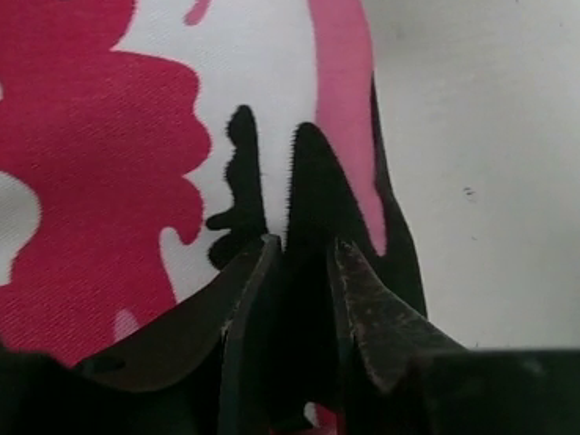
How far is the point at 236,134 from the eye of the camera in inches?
5.52

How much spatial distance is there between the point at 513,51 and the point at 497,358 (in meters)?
0.190

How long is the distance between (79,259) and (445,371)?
0.114 metres

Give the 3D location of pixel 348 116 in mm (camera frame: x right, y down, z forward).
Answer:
(14, -25, 148)

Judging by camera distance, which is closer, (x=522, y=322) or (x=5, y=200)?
(x=5, y=200)

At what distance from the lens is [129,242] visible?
137mm

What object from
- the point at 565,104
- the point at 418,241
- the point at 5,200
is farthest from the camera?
the point at 565,104

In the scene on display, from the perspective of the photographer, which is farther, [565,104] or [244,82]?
[565,104]

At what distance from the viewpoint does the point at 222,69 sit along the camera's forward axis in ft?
0.453

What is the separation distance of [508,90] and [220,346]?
154 millimetres

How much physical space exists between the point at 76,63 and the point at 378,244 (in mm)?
81

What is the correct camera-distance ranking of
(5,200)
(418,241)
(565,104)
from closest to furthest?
(5,200) → (418,241) → (565,104)

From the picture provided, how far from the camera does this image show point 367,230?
0.492 feet

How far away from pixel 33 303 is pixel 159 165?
1.52 inches

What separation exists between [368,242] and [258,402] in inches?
2.05

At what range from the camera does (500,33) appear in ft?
0.656

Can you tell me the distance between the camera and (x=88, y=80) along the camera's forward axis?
132 millimetres

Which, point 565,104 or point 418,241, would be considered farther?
point 565,104

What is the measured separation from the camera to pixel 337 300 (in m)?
0.102

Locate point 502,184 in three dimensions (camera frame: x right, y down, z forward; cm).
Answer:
(6.9, -1.1, 19.5)

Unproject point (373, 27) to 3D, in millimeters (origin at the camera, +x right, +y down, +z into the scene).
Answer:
(25, -58, 182)

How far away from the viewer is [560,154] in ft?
0.673

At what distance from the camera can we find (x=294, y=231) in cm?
14.5
